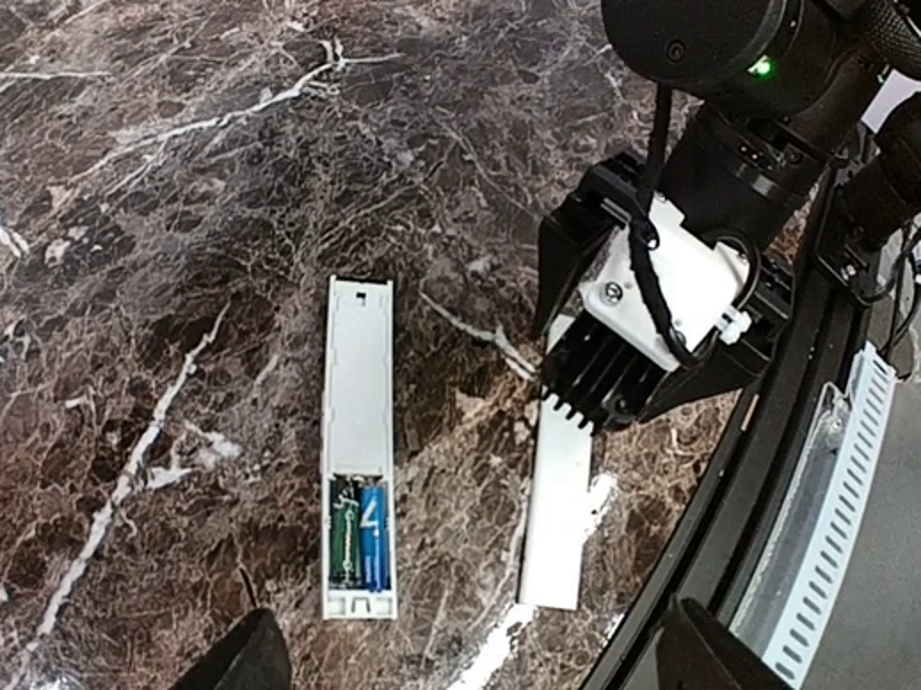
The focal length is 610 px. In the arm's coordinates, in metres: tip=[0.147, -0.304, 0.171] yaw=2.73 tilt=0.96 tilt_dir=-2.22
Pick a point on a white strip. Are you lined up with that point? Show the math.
White strip: pixel (560, 477)
Going straight down, the gripper lands at: (351, 626)
Error right in the picture ≈ 0.097 m
Error up in the picture ≈ 0.072 m
Picture right, in the arm's axes = (cos(yaw), sin(yaw)) = (cos(2.73), sin(2.73)) = (-0.916, 0.400)
Picture up, in the arm's axes = (-sin(yaw), cos(yaw)) = (-0.400, -0.916)
Move = error right × picture right + error up × picture up = 0.097 × (-0.916, 0.400) + 0.072 × (-0.400, -0.916) = (-0.118, -0.027) m
Goal = tip + move = (0.147, -0.304) + (-0.118, -0.027) = (0.029, -0.331) m
Distance to move = √((-0.118)² + (-0.027)²) = 0.121 m
Lined up (within 0.02 m)? 0.121 ≥ 0.02, so no
